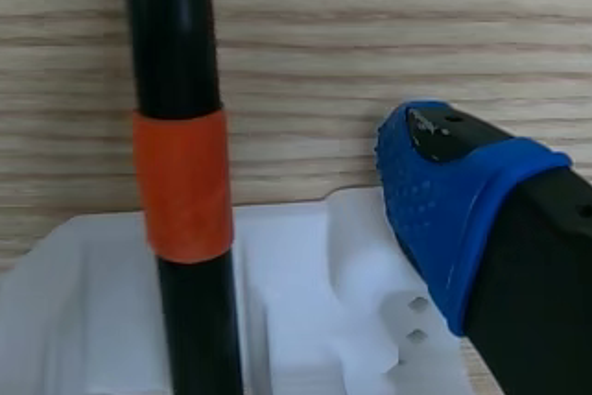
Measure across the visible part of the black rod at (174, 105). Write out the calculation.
True size ≈ 1.1 cm
Edges: (139, 109), (219, 102)
Size in pixels = √((219 − 139)² + (109 − 102)²) = 80 px
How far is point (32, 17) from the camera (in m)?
0.121
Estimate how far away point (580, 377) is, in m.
0.081
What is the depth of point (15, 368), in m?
0.113
